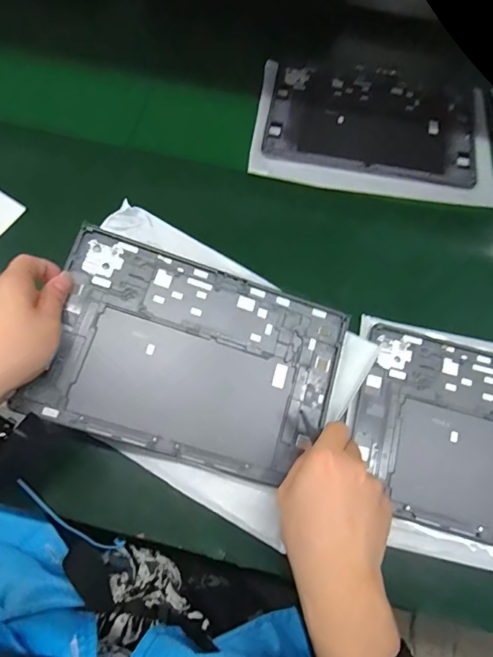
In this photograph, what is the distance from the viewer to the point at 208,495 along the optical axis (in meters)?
0.365

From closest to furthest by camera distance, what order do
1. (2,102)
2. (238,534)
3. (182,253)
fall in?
(238,534), (182,253), (2,102)

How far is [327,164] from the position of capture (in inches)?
19.58

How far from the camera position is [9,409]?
0.331 metres

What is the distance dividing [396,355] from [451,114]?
0.351m

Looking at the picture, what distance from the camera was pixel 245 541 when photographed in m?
0.355

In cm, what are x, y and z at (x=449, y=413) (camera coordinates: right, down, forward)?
(18.7, 7.9, 39.4)

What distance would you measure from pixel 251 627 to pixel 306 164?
0.494 metres

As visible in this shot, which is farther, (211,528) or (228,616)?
(228,616)

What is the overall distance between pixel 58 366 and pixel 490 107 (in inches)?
23.57

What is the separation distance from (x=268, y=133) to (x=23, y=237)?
0.305 meters

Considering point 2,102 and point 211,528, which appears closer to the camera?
point 211,528

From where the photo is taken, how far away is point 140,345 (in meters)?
0.369

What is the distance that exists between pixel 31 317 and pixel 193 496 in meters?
0.195

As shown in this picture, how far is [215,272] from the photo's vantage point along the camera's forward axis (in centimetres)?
39.3

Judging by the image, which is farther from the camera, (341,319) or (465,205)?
(465,205)

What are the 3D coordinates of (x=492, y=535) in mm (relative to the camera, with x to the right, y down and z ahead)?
(205, 172, 356)

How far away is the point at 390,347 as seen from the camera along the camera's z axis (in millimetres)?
414

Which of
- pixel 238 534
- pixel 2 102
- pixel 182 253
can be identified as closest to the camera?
pixel 238 534

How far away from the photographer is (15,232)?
46.2 centimetres

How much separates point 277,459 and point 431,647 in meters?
0.910

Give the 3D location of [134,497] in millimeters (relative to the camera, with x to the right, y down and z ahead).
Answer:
(-98, 147, 372)

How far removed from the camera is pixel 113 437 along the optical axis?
34.6 cm
